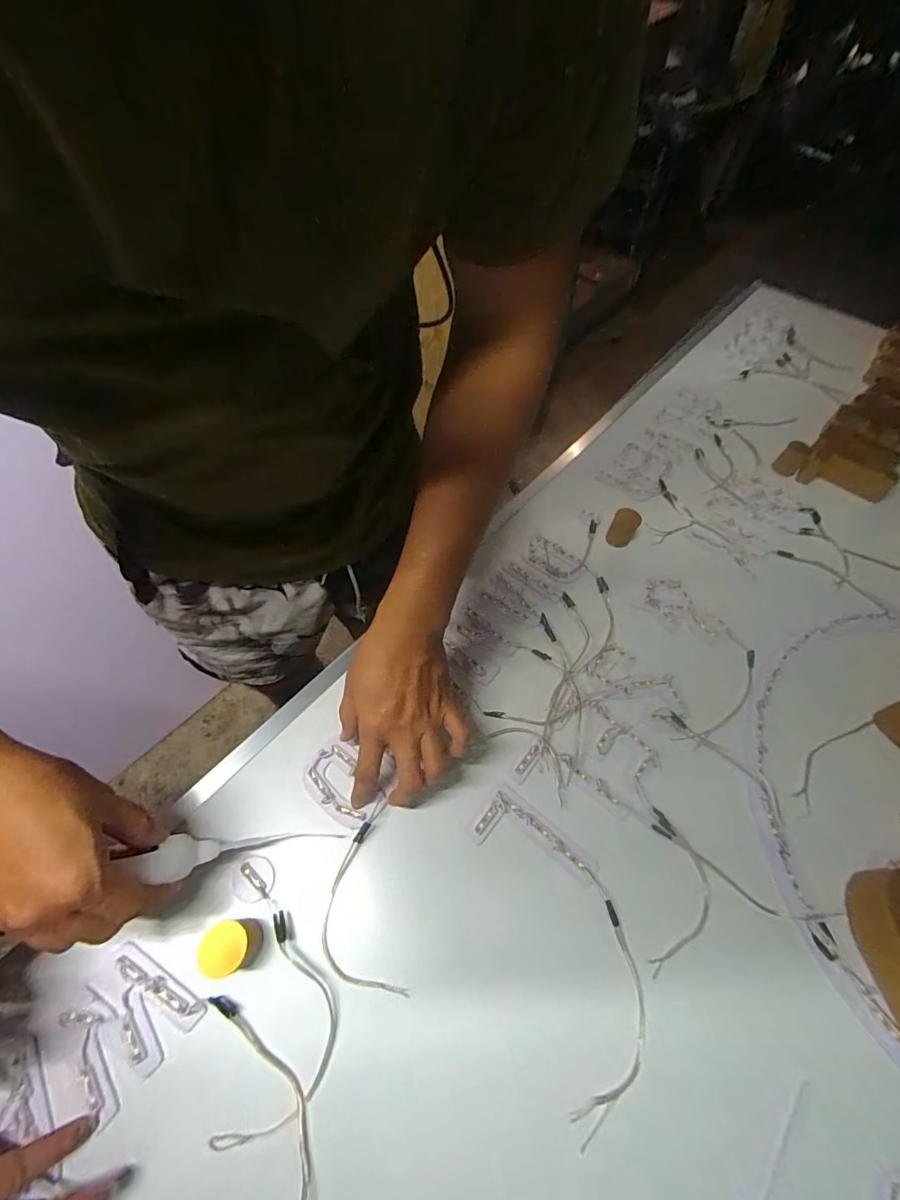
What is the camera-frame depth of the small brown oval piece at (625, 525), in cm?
59.9
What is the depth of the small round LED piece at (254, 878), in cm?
38.7
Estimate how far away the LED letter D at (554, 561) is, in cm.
57.9
